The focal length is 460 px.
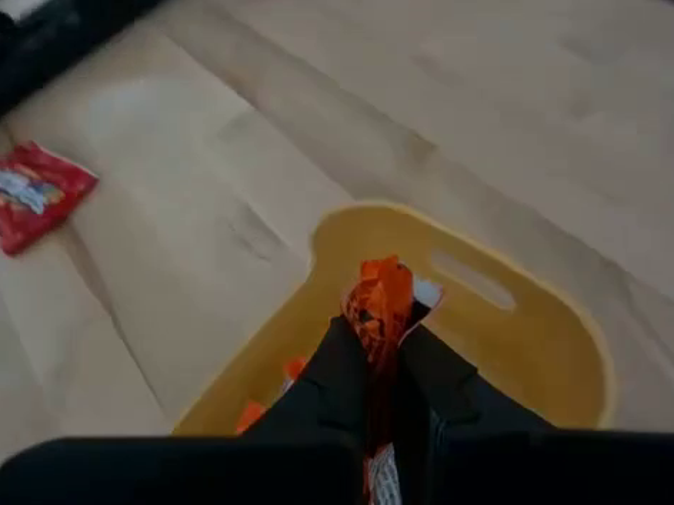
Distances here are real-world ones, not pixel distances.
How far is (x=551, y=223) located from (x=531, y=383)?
0.079m

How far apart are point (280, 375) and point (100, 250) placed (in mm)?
143

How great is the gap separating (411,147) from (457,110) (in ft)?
0.109

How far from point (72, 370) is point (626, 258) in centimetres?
25.7

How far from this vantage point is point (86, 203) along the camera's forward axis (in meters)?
0.277

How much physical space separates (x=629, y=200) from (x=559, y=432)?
0.202 m

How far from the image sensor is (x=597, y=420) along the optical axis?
0.123 m

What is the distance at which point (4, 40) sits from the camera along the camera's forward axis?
350 millimetres

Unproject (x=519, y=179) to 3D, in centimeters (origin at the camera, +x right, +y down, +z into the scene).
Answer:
(8.5, -3.5, 22.1)

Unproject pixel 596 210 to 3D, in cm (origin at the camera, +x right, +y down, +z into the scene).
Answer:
(11.3, -1.8, 20.5)

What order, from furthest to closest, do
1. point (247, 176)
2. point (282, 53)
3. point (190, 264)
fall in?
1. point (282, 53)
2. point (247, 176)
3. point (190, 264)

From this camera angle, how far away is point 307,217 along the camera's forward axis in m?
0.236

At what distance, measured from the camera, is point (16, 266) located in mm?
265

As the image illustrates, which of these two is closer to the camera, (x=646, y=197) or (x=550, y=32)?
(x=646, y=197)

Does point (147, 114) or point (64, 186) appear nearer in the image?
point (64, 186)

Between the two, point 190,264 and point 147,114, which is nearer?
point 190,264

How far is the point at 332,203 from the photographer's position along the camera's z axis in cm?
23.7

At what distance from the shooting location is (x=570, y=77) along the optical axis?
0.798 ft

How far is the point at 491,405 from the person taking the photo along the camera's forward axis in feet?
0.212

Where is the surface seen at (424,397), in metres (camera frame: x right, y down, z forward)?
(0.013, 0.021, 0.067)

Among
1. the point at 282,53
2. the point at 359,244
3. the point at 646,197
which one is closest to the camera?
the point at 359,244

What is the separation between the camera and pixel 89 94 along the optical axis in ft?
1.086
